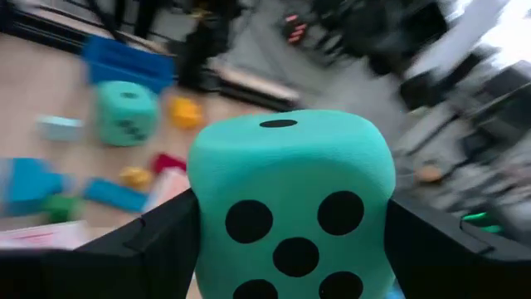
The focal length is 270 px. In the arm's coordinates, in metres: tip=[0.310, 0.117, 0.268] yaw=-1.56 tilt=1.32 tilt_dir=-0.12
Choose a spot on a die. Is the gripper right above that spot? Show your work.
Die: pixel (289, 199)
Where the gripper would land: (292, 196)
Gap right in the picture ≈ -0.009 m
Gap up in the picture ≈ -0.016 m
Picture right, in the arm's axes = (cos(yaw), sin(yaw)) = (cos(-1.56), sin(-1.56)) = (0.011, -1.000)
Picture up, in the arm's axes = (-sin(yaw), cos(yaw)) = (1.000, 0.011)
Move = gap right · picture right + gap up · picture up = -0.009 · (0.011, -1.000) + (-0.016) · (1.000, 0.011) = (-0.016, 0.009) m
New position = tip + move = (0.310, 0.117) + (-0.016, 0.009) = (0.294, 0.126) m
Distance to move = √((-0.016)² + 0.009²) = 0.018 m
Lined up (within 0.02 m)? 0.018 < 0.02, so yes
